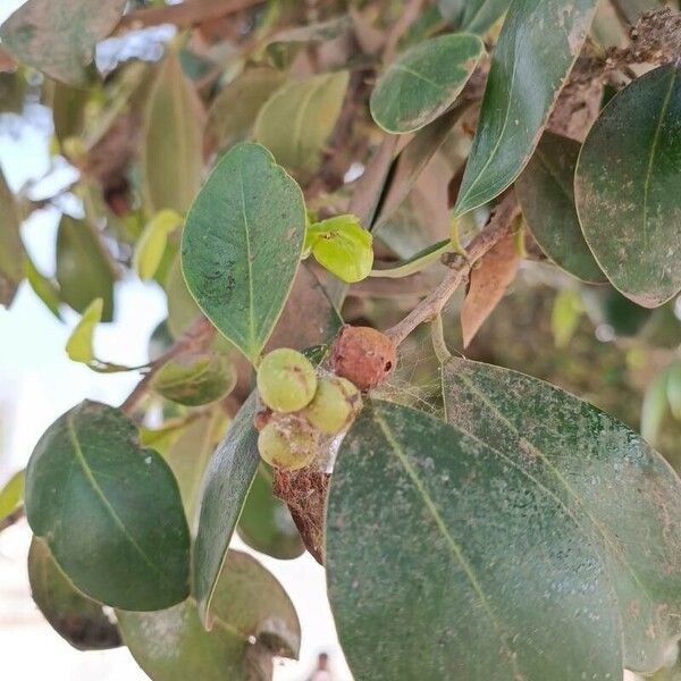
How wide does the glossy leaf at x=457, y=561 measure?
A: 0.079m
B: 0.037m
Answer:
B
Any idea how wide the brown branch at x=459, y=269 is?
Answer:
0.003m
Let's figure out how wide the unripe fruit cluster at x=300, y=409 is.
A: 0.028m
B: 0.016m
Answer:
B
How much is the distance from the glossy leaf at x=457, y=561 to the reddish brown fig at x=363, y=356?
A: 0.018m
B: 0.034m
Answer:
B
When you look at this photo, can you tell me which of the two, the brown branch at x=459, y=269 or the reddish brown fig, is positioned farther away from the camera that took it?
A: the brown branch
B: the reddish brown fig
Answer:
A
